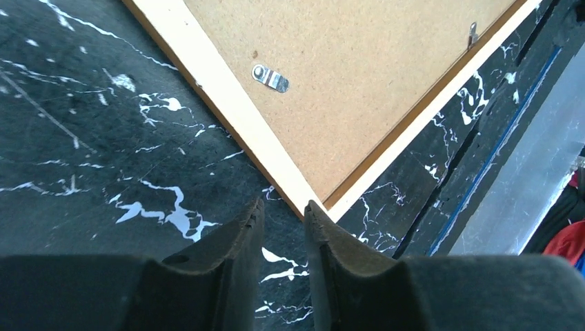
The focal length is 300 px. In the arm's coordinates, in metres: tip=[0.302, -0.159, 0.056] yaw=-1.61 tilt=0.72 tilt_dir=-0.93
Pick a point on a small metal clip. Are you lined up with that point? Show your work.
Small metal clip: pixel (270, 77)
Going straight down, the gripper lands at: (247, 175)
Error right in the image ≈ 0.011 m
Error up in the image ≈ 0.057 m
Image right, in the arm's axes = (cos(yaw), sin(yaw)) = (cos(-1.61), sin(-1.61)) = (-0.039, -0.999)
Image up, in the arm's axes = (-sin(yaw), cos(yaw)) = (0.999, -0.039)
Move = error right · image right + error up · image up = 0.011 · (-0.039, -0.999) + 0.057 · (0.999, -0.039) = (0.057, -0.013) m
Goal = tip + move = (0.302, -0.159) + (0.057, -0.013) = (0.359, -0.172) m
Length of the move = √(0.057² + (-0.013)²) = 0.058 m
Lined up (within 0.02 m)? 0.058 ≥ 0.02, so no
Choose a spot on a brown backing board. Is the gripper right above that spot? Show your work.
Brown backing board: pixel (359, 89)
Going straight down, the gripper lands at: (247, 175)
Error right in the image ≈ 0.075 m
Error up in the image ≈ 0.044 m
Image right, in the arm's axes = (cos(yaw), sin(yaw)) = (cos(-1.61), sin(-1.61)) = (-0.039, -0.999)
Image up, in the arm's axes = (-sin(yaw), cos(yaw)) = (0.999, -0.039)
Move = error right · image right + error up · image up = 0.075 · (-0.039, -0.999) + 0.044 · (0.999, -0.039) = (0.041, -0.077) m
Goal = tip + move = (0.302, -0.159) + (0.041, -0.077) = (0.343, -0.236) m
Length of the move = √(0.041² + (-0.077)²) = 0.087 m
Lined up (within 0.02 m)? 0.087 ≥ 0.02, so no
